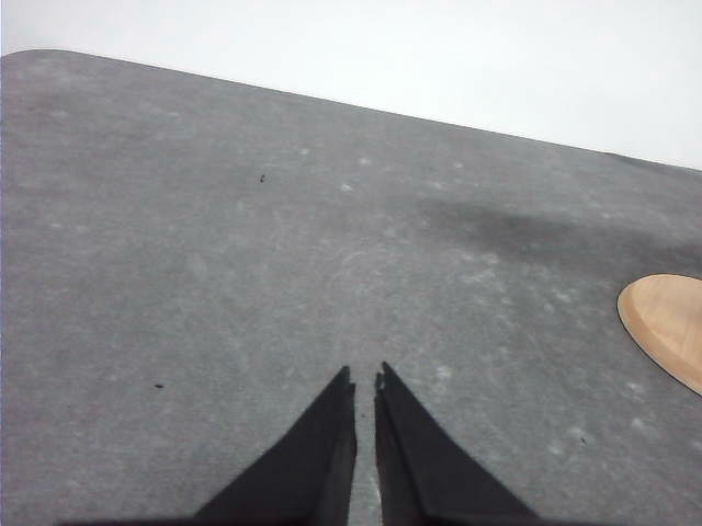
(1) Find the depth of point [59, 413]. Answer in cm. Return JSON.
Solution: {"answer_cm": 22.4}
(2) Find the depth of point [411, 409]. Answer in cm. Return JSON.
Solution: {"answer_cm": 10.1}
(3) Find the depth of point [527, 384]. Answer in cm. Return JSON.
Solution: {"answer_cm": 29.8}
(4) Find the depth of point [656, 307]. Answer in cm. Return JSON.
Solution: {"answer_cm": 37.4}
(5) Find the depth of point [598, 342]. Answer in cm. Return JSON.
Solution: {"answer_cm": 34.6}
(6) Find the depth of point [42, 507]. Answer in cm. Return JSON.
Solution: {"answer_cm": 18.9}
